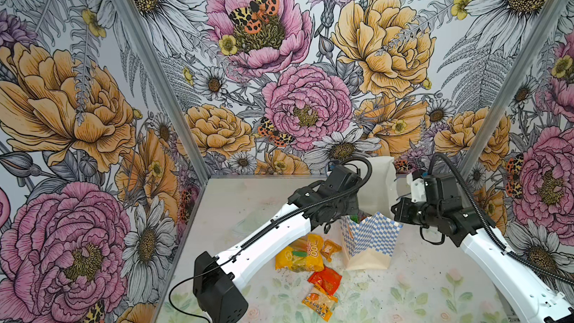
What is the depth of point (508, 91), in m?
0.944
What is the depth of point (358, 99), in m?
0.988
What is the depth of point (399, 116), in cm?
104.3
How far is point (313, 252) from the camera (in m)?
0.908
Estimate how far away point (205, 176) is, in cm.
122.1
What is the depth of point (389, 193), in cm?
85.3
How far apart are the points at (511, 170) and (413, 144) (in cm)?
37.1
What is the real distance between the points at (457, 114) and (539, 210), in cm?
44.4
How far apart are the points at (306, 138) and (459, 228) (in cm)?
74.0
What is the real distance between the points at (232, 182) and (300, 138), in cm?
37.7
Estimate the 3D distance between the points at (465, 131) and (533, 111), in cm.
25.9
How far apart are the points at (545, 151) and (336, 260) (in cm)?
74.1
